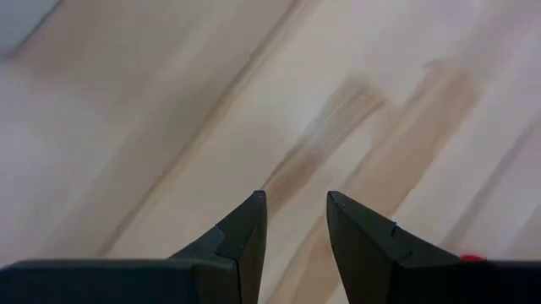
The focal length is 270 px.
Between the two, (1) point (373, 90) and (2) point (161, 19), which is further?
(1) point (373, 90)

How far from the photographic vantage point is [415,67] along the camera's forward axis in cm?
19.2

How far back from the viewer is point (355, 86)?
0.19 meters

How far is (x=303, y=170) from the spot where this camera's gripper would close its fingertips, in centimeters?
7.9

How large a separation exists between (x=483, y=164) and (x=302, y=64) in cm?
15.6

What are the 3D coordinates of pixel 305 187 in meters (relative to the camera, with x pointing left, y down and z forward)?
(-0.022, 0.023, 0.189)

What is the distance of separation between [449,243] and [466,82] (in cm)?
12.1

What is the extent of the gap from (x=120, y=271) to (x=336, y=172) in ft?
0.55

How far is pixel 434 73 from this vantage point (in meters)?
0.19

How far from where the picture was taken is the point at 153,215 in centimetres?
17.8

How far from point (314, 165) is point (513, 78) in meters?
0.16

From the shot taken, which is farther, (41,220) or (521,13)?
(521,13)

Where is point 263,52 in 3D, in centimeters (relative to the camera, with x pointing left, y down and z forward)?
(0.6, -6.7, 17.8)

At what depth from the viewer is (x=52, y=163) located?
168 mm

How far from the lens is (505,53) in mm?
199

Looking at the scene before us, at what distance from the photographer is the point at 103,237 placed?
175 millimetres

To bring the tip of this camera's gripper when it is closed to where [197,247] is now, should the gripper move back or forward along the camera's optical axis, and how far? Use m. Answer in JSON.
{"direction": "back", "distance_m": 0.047}

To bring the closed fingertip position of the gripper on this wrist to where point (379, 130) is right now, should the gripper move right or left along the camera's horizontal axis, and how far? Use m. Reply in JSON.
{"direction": "right", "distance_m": 0.065}

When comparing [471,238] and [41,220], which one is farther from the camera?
[471,238]

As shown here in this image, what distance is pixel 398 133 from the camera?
194 mm

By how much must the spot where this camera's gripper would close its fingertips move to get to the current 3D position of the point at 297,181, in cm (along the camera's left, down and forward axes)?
(-0.6, -0.1, 7.8)

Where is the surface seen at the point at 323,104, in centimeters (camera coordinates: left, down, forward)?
(-3.4, -3.4, 18.6)

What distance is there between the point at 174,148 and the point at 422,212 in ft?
0.60

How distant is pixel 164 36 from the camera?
0.17 metres

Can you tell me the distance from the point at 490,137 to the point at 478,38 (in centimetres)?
7.3
